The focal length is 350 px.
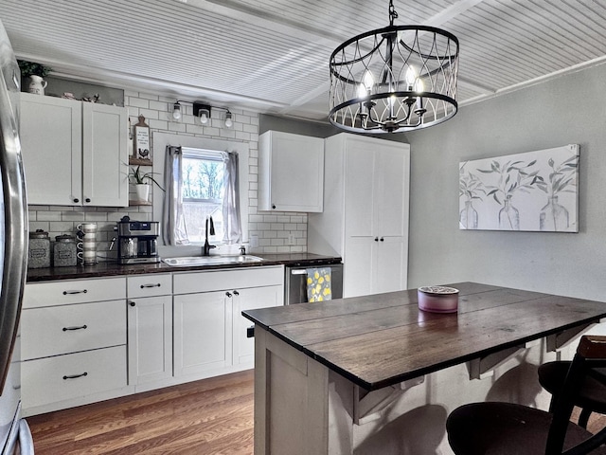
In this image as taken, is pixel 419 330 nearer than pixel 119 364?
Yes

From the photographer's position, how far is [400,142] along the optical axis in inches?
160

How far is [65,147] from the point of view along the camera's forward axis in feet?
8.47

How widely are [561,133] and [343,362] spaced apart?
9.08 ft

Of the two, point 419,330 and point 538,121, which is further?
point 538,121

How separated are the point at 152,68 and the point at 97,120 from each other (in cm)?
58

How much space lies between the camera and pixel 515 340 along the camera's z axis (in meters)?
1.30

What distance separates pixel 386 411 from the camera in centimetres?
148

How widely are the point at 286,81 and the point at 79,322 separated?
2.41 m

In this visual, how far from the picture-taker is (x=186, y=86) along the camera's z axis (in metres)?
3.02

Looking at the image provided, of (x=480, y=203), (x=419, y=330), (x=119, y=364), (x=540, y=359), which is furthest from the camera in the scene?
(x=480, y=203)

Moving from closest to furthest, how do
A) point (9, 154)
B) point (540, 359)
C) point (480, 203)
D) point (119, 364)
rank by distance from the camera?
point (9, 154) < point (540, 359) < point (119, 364) < point (480, 203)

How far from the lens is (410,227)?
13.2 feet

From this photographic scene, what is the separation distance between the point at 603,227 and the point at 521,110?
3.79 ft

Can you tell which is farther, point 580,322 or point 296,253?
point 296,253

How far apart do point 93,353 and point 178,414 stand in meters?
0.73

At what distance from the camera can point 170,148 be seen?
326 cm

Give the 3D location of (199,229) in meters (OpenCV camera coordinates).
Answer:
(-1.02, 0.02, 3.46)

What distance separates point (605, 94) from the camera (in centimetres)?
252

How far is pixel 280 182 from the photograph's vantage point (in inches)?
139

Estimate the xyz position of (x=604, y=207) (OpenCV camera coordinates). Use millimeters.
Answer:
(2143, -145, 2508)

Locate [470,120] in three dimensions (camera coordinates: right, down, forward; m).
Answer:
(1.63, -1.04, 3.44)

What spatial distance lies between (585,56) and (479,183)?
1.18 metres
